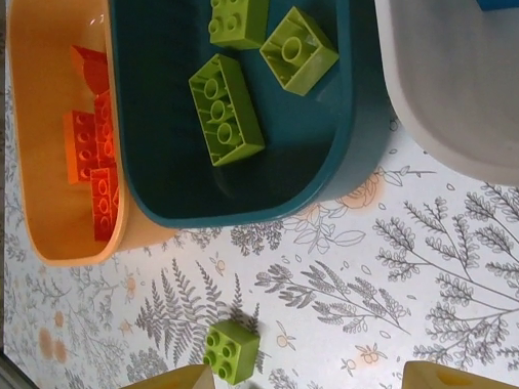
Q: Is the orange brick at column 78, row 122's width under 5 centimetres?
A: yes
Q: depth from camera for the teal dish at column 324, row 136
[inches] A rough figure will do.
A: about 9 inches
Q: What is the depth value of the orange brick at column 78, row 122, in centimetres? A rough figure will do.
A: about 35 centimetres
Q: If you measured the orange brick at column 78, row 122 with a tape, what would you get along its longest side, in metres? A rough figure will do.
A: about 0.06 metres
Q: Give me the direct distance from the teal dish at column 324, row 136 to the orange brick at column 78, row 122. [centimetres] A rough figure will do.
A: about 25 centimetres
